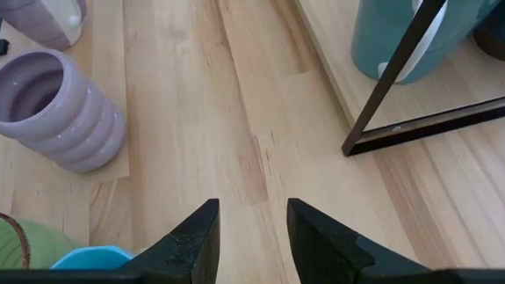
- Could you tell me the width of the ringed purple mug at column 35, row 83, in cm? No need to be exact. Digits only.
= 8
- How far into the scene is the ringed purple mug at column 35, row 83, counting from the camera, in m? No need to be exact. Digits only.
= 0.27
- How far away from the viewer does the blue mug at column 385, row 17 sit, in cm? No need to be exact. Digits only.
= 21
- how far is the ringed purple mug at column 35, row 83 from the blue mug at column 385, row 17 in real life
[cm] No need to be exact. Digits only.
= 31
